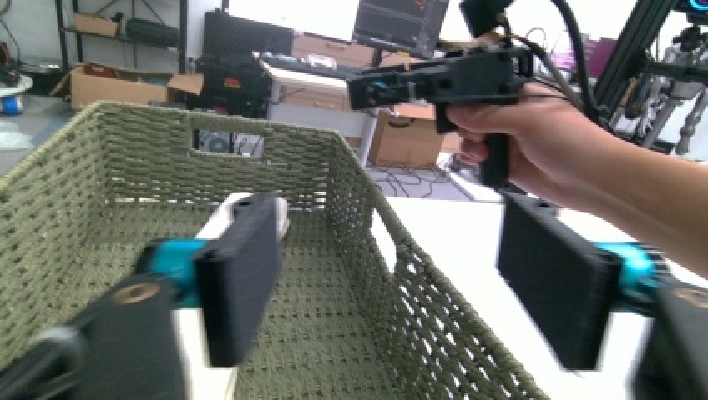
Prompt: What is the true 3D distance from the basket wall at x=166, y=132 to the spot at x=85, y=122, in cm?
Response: ~7.6 cm

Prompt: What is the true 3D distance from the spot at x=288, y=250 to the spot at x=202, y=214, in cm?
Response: ~11.5 cm

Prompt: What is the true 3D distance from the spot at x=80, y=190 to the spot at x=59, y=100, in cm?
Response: ~287.8 cm

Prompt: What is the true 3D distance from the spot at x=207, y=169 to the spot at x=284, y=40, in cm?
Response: ~153.0 cm

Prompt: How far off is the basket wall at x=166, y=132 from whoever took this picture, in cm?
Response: ~39.5 cm

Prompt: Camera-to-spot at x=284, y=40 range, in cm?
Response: ~175.9 cm

